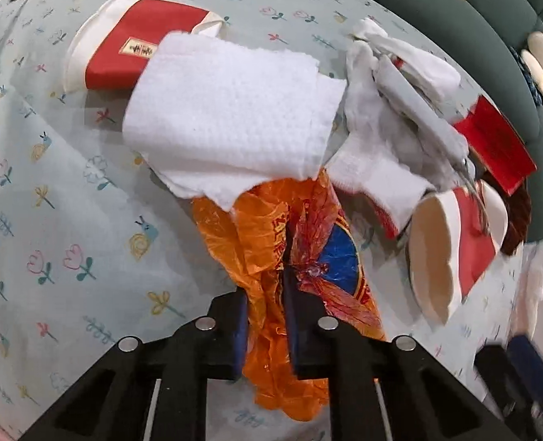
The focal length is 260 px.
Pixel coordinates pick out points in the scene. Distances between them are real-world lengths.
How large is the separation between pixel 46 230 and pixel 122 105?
89mm

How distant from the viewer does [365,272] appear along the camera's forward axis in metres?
0.15

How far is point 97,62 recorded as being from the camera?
0.09 m

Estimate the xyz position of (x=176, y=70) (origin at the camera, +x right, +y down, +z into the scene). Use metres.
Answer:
(-0.043, -0.067, 0.096)

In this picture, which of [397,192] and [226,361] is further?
[397,192]

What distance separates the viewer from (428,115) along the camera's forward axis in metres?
0.13

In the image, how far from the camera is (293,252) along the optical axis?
130 mm

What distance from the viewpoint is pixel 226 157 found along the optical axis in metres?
0.10

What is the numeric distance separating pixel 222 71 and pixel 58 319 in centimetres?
15.8

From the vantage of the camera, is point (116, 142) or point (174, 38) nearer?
point (174, 38)

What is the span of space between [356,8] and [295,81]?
0.694ft

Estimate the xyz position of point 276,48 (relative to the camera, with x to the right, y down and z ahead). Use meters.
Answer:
(0.004, -0.128, 0.160)

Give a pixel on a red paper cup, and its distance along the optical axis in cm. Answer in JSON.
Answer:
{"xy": [128, 43], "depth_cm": 10.3}

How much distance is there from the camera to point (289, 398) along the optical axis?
0.10 meters

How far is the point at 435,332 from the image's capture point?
0.15 meters

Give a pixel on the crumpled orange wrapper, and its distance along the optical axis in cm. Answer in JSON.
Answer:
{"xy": [265, 230], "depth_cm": 10.1}

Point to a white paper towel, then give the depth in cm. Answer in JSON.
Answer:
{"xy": [232, 118], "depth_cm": 9.5}

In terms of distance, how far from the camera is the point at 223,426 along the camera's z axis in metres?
0.11

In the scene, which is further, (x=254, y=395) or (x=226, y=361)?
(x=254, y=395)

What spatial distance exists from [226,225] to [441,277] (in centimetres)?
12.7
